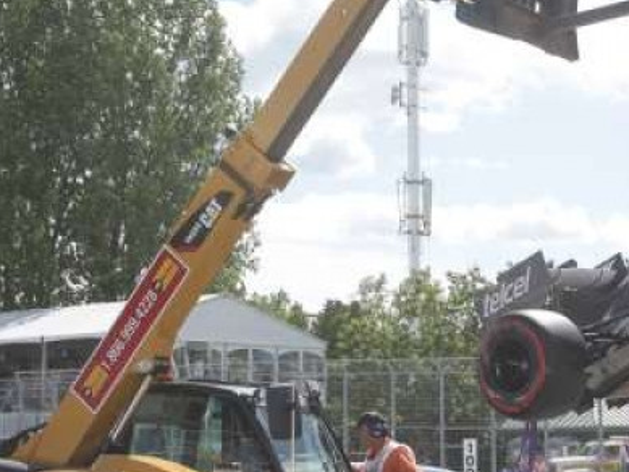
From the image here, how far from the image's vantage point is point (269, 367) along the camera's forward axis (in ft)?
148

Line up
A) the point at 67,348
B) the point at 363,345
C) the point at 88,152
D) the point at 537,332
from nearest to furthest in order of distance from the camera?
the point at 537,332 → the point at 67,348 → the point at 88,152 → the point at 363,345

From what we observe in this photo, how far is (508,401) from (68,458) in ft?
9.94

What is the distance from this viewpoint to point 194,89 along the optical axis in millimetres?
59402

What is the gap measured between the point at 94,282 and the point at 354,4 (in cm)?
4793

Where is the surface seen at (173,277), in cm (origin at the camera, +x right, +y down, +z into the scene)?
(-97, 28, 1157)

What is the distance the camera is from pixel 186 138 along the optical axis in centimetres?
5852

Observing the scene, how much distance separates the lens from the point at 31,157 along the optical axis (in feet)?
188

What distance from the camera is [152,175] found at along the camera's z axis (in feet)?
189

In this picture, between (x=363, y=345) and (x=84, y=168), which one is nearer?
(x=84, y=168)

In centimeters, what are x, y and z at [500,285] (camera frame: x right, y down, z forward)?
(134, 36, 1200)

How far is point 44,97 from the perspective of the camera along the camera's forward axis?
57.6 metres

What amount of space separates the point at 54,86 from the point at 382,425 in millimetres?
46105

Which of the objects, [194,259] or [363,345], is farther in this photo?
[363,345]

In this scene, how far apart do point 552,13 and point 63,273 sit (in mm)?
48840

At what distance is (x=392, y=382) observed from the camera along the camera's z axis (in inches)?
1355

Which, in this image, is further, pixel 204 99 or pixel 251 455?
pixel 204 99

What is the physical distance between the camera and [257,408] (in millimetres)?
11022

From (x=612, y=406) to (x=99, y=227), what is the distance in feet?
154

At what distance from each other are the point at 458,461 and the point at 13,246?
87.6 ft

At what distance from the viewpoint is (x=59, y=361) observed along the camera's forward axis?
158ft

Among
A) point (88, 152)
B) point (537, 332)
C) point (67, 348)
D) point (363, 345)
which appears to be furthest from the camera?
point (363, 345)

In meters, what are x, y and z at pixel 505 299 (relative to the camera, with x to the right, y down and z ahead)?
(1.36, 0.46, 11.87)
